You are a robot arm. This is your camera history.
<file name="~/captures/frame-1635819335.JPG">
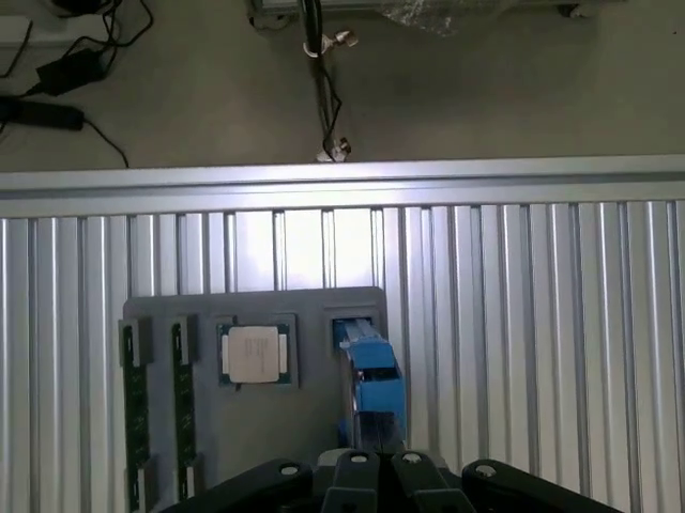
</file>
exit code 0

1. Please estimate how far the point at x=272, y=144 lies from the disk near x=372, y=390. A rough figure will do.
1.12m
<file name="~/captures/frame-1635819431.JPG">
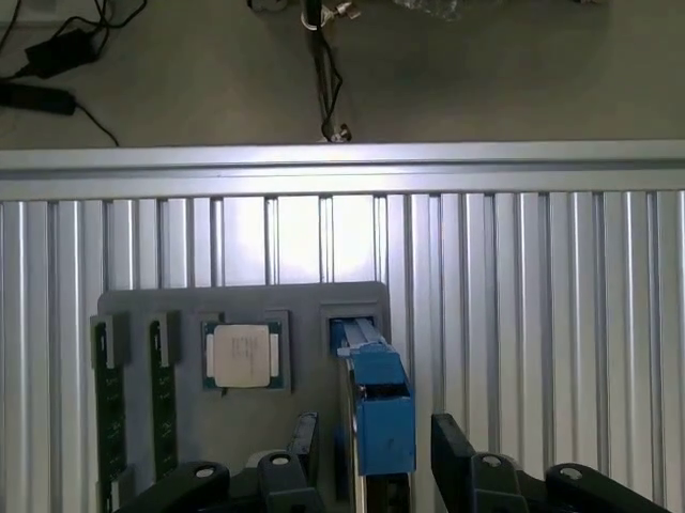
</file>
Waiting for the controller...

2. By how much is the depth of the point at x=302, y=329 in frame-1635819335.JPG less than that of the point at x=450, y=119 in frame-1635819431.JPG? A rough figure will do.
0.83m
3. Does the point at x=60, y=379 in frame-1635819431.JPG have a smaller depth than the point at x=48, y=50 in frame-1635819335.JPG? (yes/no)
yes
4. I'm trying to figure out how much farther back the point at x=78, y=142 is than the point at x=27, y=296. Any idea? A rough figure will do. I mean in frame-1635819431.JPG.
0.85m
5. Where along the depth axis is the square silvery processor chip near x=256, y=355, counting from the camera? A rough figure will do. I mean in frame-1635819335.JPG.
0.31m
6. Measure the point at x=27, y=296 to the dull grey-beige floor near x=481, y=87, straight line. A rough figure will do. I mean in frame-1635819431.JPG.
1.18m
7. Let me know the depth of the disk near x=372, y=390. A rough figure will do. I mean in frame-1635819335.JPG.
0.17m
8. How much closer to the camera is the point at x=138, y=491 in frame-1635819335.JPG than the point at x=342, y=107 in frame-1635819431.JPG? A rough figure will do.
0.86m
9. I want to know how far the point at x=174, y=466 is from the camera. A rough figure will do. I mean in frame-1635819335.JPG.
0.30m
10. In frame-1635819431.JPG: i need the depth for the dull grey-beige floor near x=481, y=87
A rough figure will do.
1.17m
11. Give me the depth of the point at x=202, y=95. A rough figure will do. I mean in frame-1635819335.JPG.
1.20m
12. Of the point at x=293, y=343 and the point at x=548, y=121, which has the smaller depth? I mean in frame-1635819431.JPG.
the point at x=293, y=343
